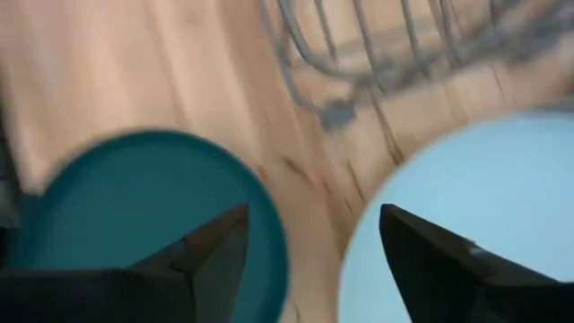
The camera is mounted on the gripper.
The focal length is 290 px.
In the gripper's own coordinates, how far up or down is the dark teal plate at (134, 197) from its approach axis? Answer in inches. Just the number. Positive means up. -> -2.1
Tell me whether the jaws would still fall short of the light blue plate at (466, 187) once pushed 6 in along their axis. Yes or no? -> No
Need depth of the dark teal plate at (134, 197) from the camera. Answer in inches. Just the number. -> 9.3
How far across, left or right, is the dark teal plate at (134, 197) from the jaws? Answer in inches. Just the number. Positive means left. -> 5.4
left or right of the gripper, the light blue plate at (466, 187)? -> right
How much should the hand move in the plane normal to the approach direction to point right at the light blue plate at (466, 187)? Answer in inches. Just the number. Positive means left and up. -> (-5.4, -1.9)
